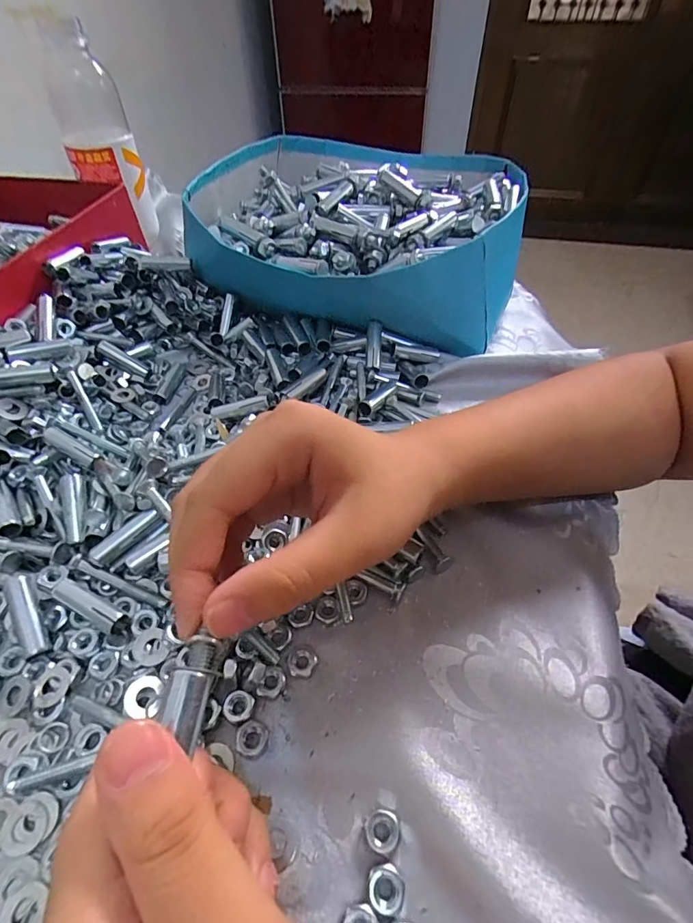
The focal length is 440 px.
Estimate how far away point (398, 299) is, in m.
0.366
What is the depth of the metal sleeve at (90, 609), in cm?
21.5
